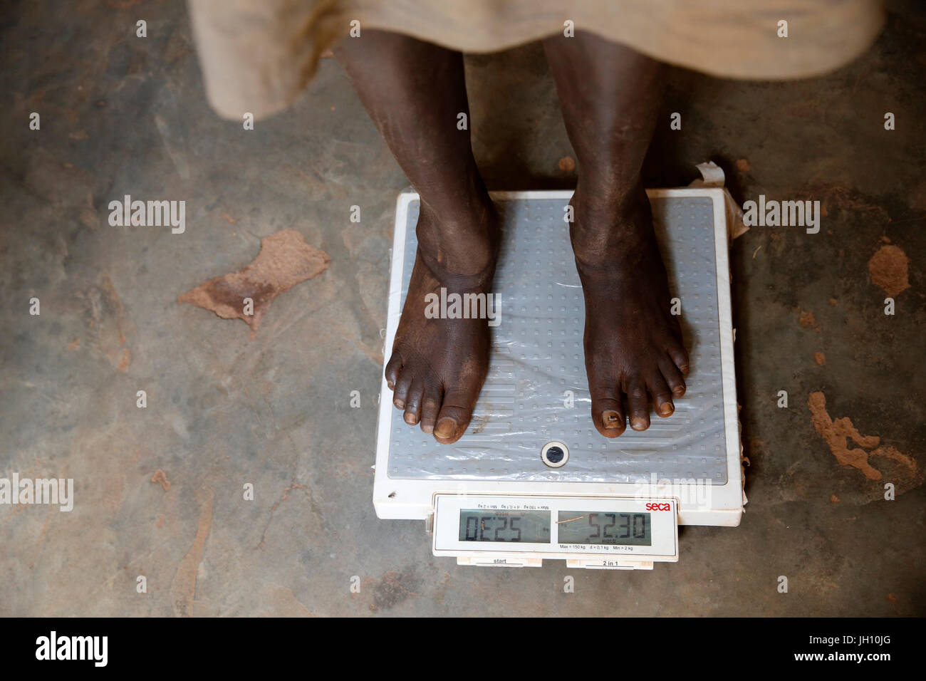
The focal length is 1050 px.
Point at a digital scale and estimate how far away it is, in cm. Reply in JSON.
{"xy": [548, 407], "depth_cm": 92.8}
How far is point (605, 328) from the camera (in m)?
0.915
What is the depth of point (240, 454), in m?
1.028
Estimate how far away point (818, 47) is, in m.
0.594
